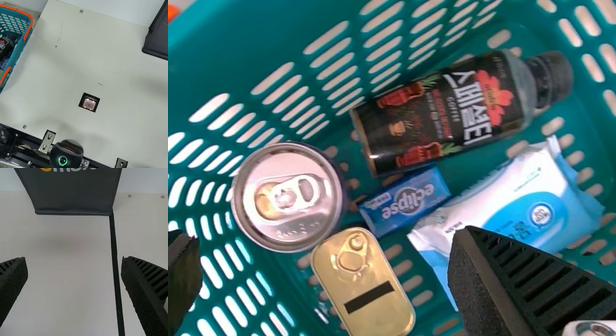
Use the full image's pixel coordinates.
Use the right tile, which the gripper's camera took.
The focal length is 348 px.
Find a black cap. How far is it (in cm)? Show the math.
Position in the image: (550, 78)
Opposite edges: (545, 53), (557, 100)
Apparent span = √((557 - 545)² + (100 - 53)²) = 49 px
Real span ≈ 3.6 cm
Distance = focal length · real span / apparent span = 348 · 3.6 / 49 = 25.6 cm
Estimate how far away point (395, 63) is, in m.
0.248
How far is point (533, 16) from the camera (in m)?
0.283
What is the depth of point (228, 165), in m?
0.243
